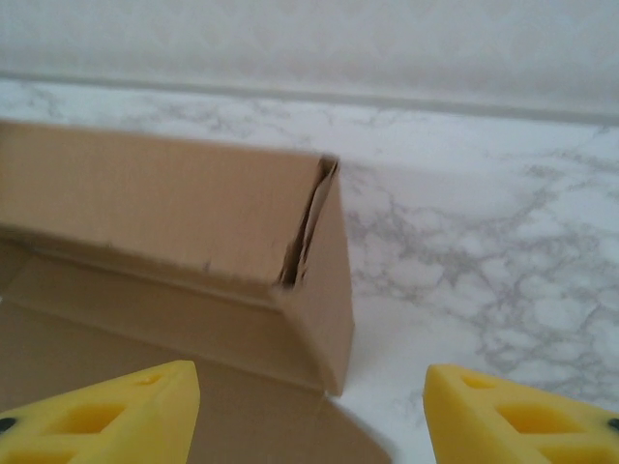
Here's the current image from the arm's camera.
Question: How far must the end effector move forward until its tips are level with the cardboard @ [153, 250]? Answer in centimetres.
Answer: 4 cm.

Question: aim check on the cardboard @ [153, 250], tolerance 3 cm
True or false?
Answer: False.

